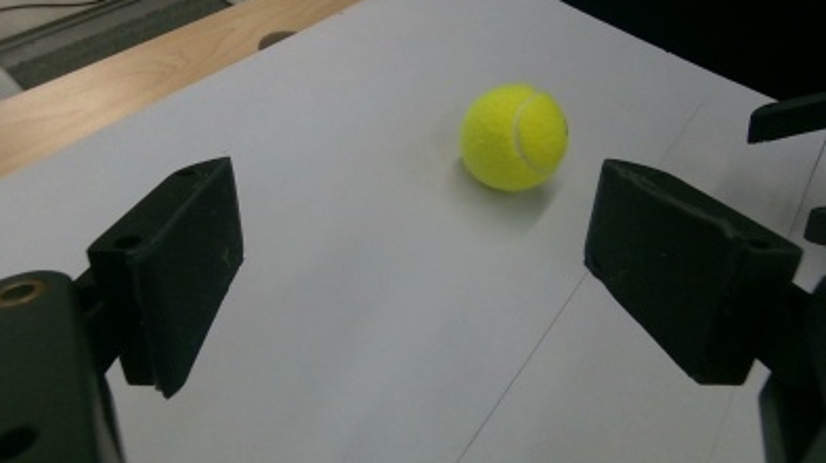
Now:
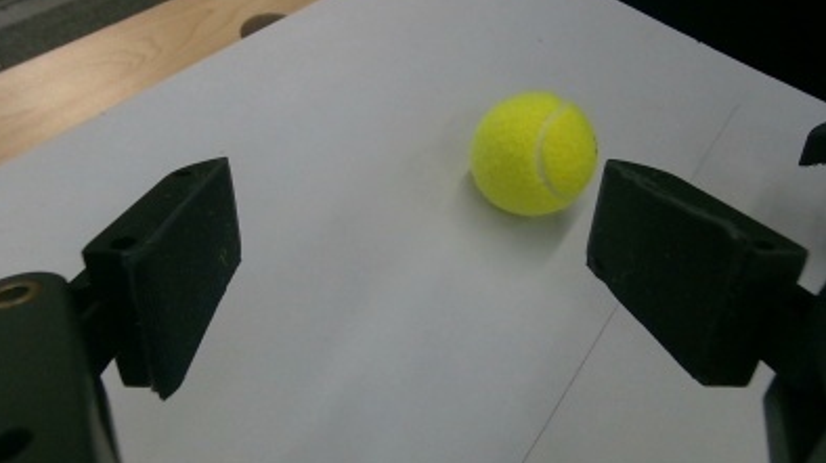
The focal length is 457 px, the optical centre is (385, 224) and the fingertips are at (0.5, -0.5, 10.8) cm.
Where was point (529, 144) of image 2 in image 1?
[508, 124]
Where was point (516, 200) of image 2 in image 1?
[500, 175]
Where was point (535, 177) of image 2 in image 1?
[513, 151]
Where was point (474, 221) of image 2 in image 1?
[465, 199]
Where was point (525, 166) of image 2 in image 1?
[504, 142]
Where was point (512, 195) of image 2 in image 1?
[496, 171]
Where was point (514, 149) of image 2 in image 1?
[495, 129]
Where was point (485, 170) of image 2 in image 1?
[471, 149]
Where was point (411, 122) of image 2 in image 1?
[408, 117]
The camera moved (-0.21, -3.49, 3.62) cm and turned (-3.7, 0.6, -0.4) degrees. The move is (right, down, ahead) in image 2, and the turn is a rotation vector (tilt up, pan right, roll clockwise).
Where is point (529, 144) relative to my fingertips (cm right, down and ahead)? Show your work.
Match in image 1: (508, 124)
Lens distortion: small
With the camera's turn undone = (508, 124) rotated by (3.7, -0.6, 0.4) degrees = (506, 94)
Disparity in y = 94 - 144 = -50 px
Pixels from centre = 94 - 224 = -130 px
Depth = (focal length * move down - pixels from centre * move ahead) / disparity = (457 * (-3.49) - (-130) * 3.62) / (-50) = (-1594.93 - (-470.6)) / (-50) = -1124.33 / (-50) = 22.5 cm
Right of the camera = (x - centre x) * depth / focal length = (529 - 385) * 22.5 / 457 = 7.1 cm
Down from the camera = (y - centre y) * depth / focal length = (144 - 224) * 22.5 / 457 = -3.9 cm
Offset = (right, down, depth) - fingertips = (7.1, -3.9, 22.5) - (0.5, -0.5, 10.8) = (6.6, -3.4, 11.7) cm
If I closed now, would that point be between the fingertips? no
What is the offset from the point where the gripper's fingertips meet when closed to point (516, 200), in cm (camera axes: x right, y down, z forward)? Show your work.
Match in image 1: (500, 175)
Lens distortion: small
With the camera's turn undone = (500, 175) rotated by (3.7, -0.6, 0.4) degrees = (496, 146)
Disparity in y = 146 - 200 = -54 px
Pixels from centre = 146 - 224 = -78 px
Depth = (focal length * move down - pixels from centre * move ahead) / disparity = (457 * (-3.49) - (-78) * 3.62) / (-54) = (-1594.93 - (-282.36)) / (-54) = -1312.57 / (-54) = 24.3 cm
Right of the camera = (x - centre x) * depth / focal length = (516 - 385) * 24.3 / 457 = 7.0 cm
Down from the camera = (y - centre y) * depth / focal length = (200 - 224) * 24.3 / 457 = -1.3 cm
Offset = (right, down, depth) - fingertips = (7.0, -1.3, 24.3) - (0.5, -0.5, 10.8) = (6.5, -0.8, 13.5) cm
If I closed now, would that point be between the fingertips? no
